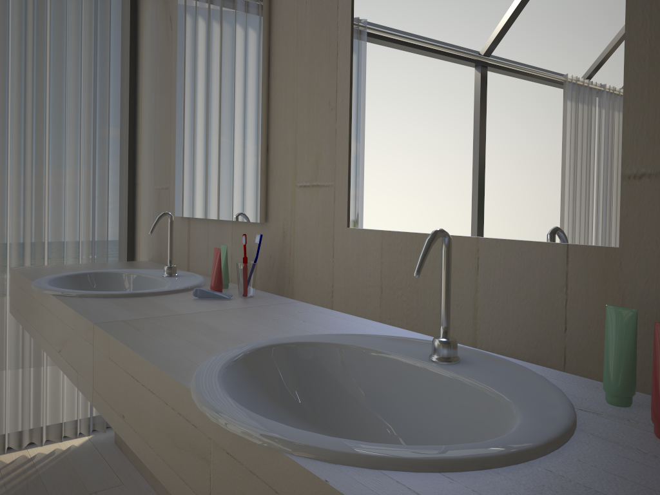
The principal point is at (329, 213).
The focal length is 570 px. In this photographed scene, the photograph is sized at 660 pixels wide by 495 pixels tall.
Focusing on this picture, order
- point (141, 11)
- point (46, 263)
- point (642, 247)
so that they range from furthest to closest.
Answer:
1. point (141, 11)
2. point (46, 263)
3. point (642, 247)

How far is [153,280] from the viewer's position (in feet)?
6.28

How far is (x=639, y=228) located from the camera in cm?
83

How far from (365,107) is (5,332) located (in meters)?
1.77

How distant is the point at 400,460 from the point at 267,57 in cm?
133

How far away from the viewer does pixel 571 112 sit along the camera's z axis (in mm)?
918

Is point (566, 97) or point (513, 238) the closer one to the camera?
point (566, 97)

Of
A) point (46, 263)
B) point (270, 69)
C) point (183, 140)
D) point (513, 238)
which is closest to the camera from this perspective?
point (513, 238)

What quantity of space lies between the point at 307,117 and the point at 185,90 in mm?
796

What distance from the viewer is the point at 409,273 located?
3.95 ft

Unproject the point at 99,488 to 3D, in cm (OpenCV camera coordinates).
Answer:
(-83, 99, 205)

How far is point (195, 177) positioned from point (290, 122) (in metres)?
0.60

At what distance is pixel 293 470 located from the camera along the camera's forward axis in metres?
0.59

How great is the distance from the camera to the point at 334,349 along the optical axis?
1.03m

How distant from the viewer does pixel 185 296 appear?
5.17 feet

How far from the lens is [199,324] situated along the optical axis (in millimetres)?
1226

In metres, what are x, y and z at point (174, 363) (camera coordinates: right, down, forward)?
(-0.25, 0.24, 0.93)

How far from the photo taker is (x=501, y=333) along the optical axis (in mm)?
1017

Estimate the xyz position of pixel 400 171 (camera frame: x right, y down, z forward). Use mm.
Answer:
(153, -91, 1233)

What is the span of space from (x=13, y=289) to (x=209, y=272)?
0.76m

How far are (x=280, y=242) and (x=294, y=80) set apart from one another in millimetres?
452

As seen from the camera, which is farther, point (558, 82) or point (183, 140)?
point (183, 140)
